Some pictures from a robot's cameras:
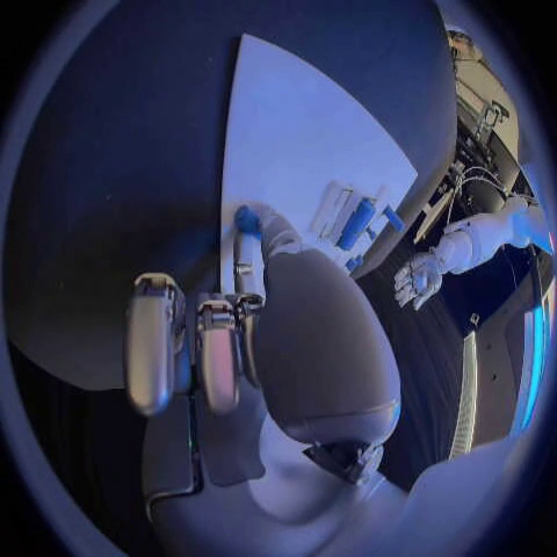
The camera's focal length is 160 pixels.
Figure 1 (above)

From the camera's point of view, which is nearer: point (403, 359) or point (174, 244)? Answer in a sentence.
Point (174, 244) is in front.

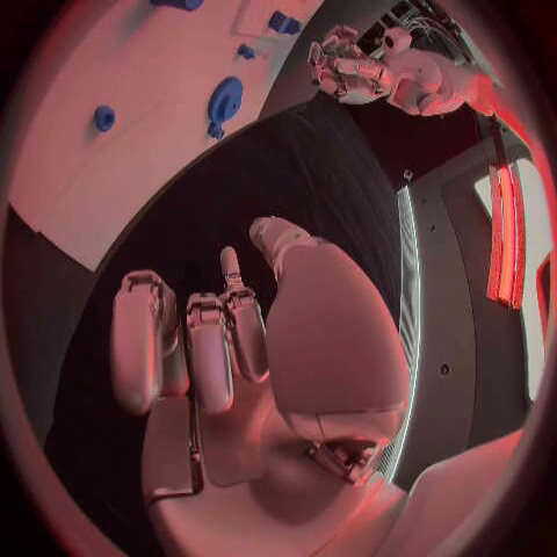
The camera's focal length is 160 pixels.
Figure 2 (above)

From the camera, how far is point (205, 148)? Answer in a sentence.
I'd say 21.2 centimetres.

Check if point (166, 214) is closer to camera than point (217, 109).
Nope

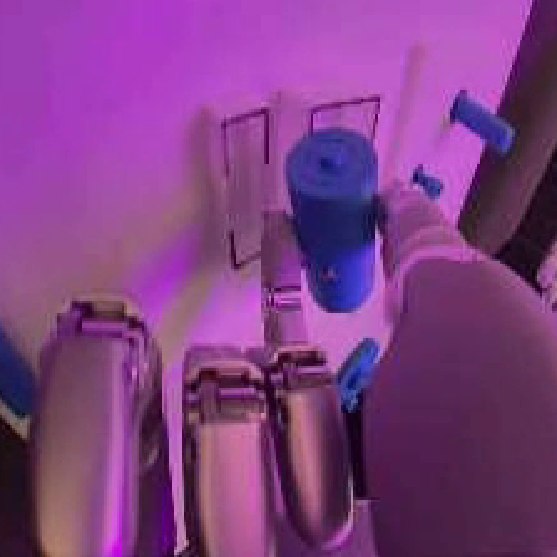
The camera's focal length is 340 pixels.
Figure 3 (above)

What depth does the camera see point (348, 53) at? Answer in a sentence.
It's about 14.0 centimetres away.

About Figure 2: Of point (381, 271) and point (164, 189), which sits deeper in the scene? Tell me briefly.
Farther: point (381, 271)

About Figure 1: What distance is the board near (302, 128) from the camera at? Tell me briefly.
Around 9.4 centimetres.

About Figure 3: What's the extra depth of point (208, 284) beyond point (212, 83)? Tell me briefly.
Just about 4.7 centimetres.

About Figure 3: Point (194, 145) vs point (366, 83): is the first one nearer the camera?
Yep

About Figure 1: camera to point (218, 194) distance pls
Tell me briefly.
Maybe 10.3 centimetres.

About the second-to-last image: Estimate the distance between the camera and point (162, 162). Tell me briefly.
About 14.7 centimetres from the camera.

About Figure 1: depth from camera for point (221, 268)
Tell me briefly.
Roughly 15.8 centimetres.

